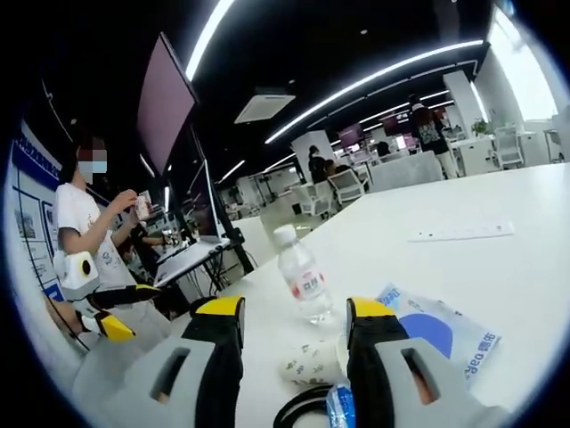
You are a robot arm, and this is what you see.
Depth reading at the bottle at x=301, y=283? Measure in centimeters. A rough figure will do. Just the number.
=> 27
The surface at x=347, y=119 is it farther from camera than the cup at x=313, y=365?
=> yes
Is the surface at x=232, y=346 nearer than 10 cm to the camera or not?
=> yes
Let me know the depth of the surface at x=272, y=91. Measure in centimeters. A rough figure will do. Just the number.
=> 260
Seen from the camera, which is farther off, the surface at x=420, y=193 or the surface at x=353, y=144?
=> surface at x=353, y=144
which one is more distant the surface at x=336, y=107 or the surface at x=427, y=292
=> surface at x=336, y=107
